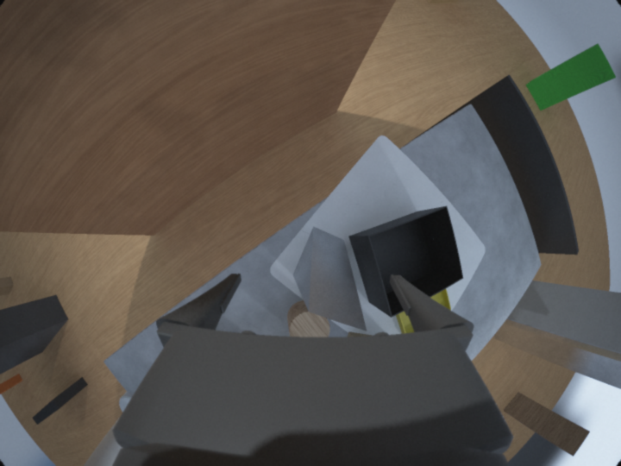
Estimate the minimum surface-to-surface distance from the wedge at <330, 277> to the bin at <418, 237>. Approximately 0.4 inches.
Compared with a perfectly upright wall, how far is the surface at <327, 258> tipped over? Approximately 23°.
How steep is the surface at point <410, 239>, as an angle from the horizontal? Approximately 0°.
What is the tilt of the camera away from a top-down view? Approximately 8°.
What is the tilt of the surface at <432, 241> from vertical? Approximately 0°.
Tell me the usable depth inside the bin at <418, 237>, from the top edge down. Approximately 3.5 inches.
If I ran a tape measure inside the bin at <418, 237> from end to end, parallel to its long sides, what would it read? Approximately 5.7 inches.
